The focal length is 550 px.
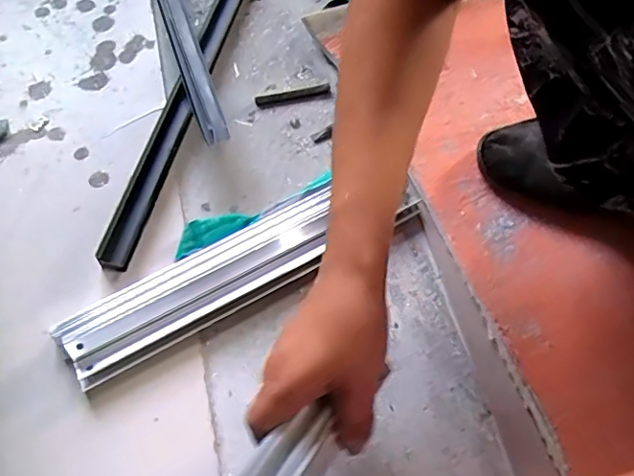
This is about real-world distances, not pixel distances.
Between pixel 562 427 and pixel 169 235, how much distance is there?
0.363 meters

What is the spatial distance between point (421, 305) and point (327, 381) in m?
0.180

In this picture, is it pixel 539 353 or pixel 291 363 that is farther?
pixel 539 353

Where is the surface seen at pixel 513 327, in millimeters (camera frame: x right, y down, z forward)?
(163, 74, 482)

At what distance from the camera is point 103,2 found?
62.9 cm

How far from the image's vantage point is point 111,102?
567 mm

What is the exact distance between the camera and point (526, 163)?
0.518 meters

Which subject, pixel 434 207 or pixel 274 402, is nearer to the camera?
pixel 274 402

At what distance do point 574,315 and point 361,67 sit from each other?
0.943ft

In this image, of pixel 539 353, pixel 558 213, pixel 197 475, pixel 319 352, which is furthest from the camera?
pixel 558 213

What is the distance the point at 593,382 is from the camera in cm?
47.0

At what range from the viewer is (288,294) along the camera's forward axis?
49.1 cm

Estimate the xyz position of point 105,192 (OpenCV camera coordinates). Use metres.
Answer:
(-0.207, -0.045, 0.522)

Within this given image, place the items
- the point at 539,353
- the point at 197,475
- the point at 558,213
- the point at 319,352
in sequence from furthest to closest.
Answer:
the point at 558,213
the point at 539,353
the point at 197,475
the point at 319,352

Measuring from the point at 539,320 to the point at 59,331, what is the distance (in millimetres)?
399

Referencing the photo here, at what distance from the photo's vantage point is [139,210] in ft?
1.615

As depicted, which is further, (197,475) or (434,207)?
(434,207)

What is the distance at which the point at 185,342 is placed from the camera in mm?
463

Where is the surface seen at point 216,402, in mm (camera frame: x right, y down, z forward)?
(-83, 135, 451)

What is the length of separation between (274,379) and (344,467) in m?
0.127

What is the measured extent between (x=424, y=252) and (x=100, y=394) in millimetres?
309

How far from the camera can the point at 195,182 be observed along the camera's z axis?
53.2cm

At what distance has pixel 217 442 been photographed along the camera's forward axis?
43.7cm
